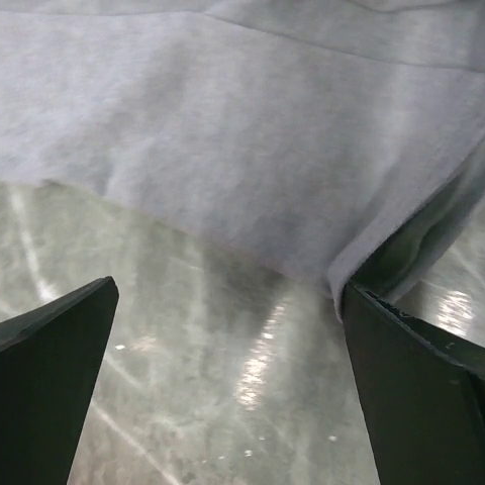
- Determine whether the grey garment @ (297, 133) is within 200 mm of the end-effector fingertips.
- Yes.
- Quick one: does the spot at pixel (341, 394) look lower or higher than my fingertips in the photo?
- Lower.
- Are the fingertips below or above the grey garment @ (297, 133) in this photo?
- Below.
